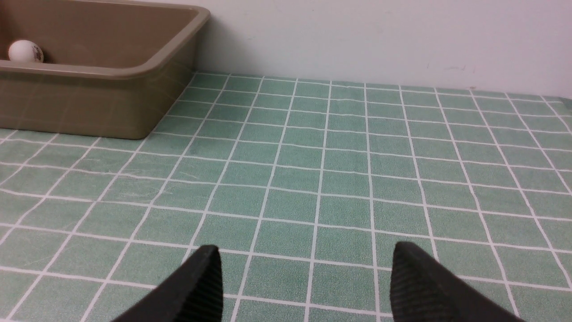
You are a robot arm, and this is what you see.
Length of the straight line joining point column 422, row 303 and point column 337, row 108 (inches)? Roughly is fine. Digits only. 17
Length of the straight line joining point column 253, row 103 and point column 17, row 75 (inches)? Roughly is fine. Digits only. 10
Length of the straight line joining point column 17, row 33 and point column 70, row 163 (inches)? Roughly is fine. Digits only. 11
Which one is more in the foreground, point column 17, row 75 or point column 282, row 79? point column 17, row 75
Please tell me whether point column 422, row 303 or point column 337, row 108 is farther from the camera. point column 337, row 108
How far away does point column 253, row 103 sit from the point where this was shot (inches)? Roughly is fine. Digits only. 21
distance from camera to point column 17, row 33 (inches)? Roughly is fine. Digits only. 22
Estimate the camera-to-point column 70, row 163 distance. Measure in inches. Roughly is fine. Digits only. 16
